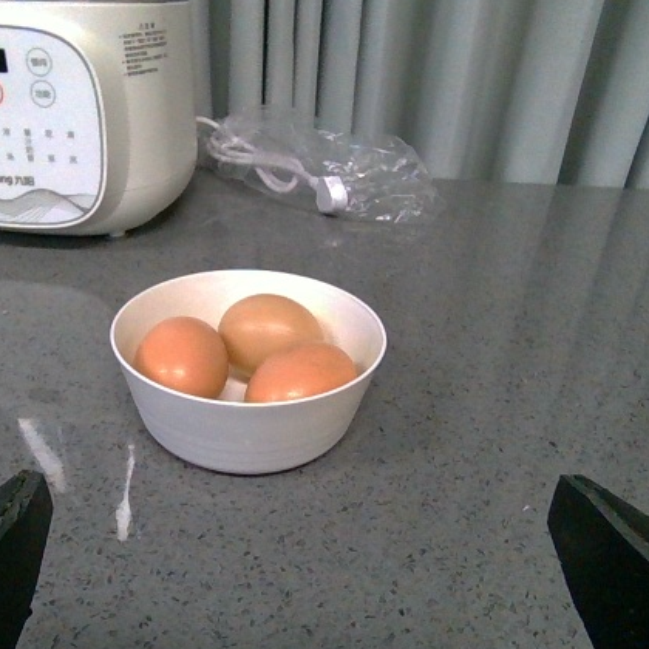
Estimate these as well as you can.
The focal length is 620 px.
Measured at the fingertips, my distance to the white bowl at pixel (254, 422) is 0.123 metres.
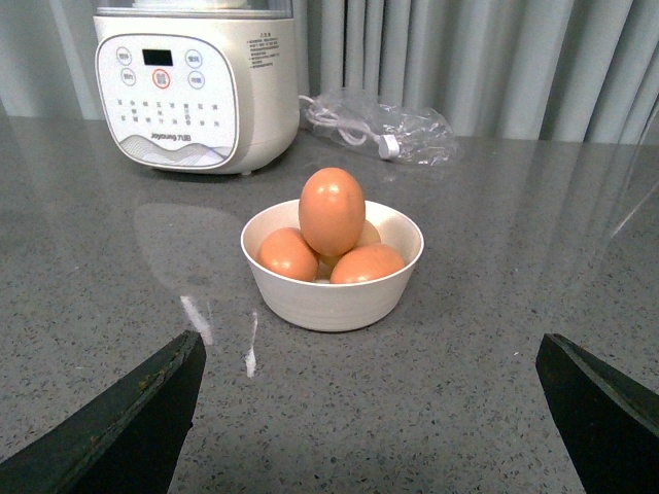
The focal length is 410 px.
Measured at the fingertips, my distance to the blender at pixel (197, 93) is 0.376 metres.
